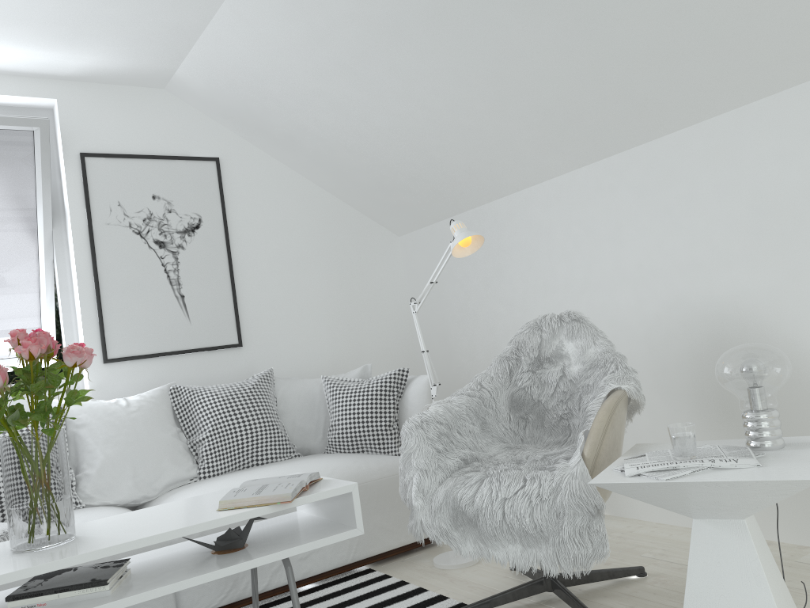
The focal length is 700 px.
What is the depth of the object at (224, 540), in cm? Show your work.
Opposite edges: (187, 540), (264, 518)
True size ≈ 24.7 cm
Size in pixels = √((264 - 187)² + (540 - 518)²) = 80 px
Depth = focal length × true size / size in pixels = 700 × 24.7 / 80 = 216.1 cm
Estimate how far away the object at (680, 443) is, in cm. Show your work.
Opposite edges: (682, 422), (682, 458)
True size ≈ 9.1 cm
Size in pixels = 458 - 422 = 36 px
Depth = focal length × true size / size in pixels = 700 × 9.1 / 36 = 176.9 cm
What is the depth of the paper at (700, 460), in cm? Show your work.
Opposite edges: (622, 469), (754, 454)
True size ≈ 34.2 cm
Size in pixels = √((754 - 622)² + (469 - 454)²) = 133 px
Depth = focal length × true size / size in pixels = 700 × 34.2 / 133 = 180.0 cm
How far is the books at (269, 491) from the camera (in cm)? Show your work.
Opposite edges: (229, 491), (319, 479)
True size ≈ 28.9 cm
Size in pixels = √((319 - 229)² + (491 - 479)²) = 91 px
Depth = focal length × true size / size in pixels = 700 × 28.9 / 91 = 222.3 cm
